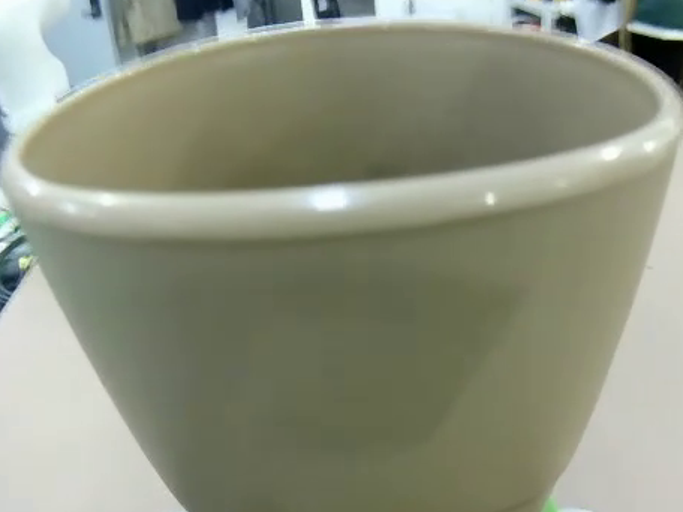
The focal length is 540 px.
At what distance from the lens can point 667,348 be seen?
0.753 ft

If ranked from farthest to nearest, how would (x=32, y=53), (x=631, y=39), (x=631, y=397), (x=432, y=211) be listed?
(x=631, y=39), (x=32, y=53), (x=631, y=397), (x=432, y=211)

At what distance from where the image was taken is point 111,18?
3175 millimetres

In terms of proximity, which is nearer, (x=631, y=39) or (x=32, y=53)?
(x=32, y=53)

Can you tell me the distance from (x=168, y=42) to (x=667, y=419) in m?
4.034

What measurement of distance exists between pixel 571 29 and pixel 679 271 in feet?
8.573

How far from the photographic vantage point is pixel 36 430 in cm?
23.1

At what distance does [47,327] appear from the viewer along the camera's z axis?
305 millimetres

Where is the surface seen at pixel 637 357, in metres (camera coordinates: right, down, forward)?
(0.140, 0.046, 0.228)

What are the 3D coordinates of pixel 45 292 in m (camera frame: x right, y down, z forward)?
(-0.207, 0.022, 0.339)

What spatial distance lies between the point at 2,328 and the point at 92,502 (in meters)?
0.174

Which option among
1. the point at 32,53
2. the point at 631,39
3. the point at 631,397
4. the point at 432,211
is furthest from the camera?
the point at 631,39

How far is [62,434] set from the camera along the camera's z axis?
0.229m

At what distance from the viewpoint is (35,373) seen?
268 mm

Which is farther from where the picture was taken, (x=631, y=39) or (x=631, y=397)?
(x=631, y=39)

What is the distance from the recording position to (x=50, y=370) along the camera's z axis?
0.269 metres

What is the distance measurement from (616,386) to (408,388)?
0.681 feet

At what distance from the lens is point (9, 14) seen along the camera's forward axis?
22.12 inches

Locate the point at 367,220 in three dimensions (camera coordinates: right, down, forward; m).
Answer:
(0.002, -0.003, 0.039)

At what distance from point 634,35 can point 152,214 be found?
1.912 m

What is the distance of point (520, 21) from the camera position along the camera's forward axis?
9.470ft

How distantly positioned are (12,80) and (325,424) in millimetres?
769

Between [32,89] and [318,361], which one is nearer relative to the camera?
[318,361]
